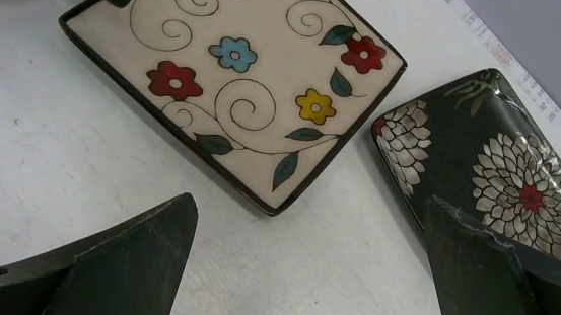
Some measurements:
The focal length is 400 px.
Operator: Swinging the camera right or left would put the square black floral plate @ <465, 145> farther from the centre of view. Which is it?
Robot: left
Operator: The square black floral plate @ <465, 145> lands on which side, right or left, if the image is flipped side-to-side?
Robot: left
